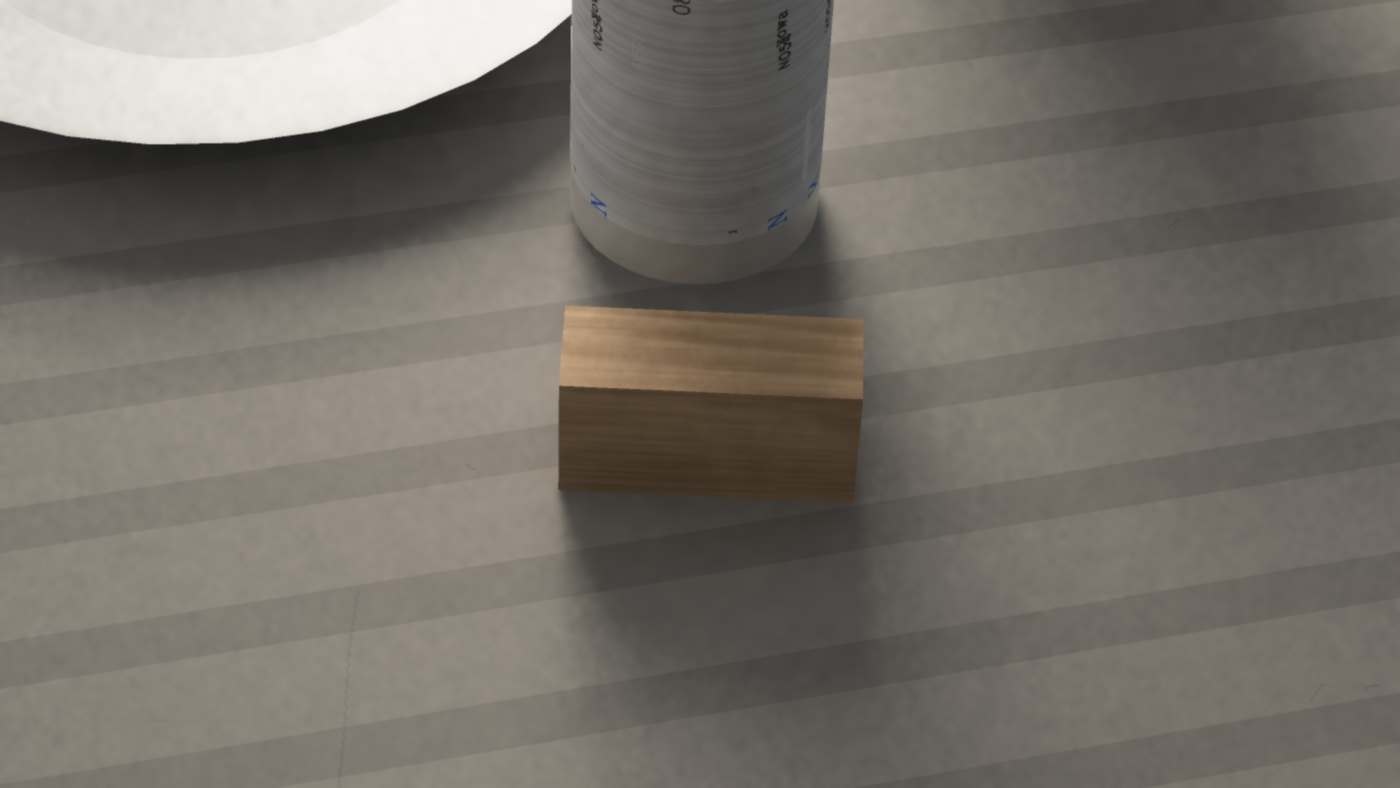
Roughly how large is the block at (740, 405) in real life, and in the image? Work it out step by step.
Actual size ≈ 7.7 cm
Edges: (559, 397), (861, 411)
Size in pixels = √((861 − 559)² + (411 − 397)²) = 302 px
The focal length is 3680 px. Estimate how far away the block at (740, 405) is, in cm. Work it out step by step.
Distance = focal length × actual size / size in pixels = 3680 × 7.7 / 302 = 93.8 cm
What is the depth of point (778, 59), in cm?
96.0
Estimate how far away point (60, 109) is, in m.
1.02
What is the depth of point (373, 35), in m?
1.07
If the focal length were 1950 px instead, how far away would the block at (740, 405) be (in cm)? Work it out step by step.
Distance = focal length × actual size / size in pixels = 1950 × 7.7 / 302 = 49.7 cm
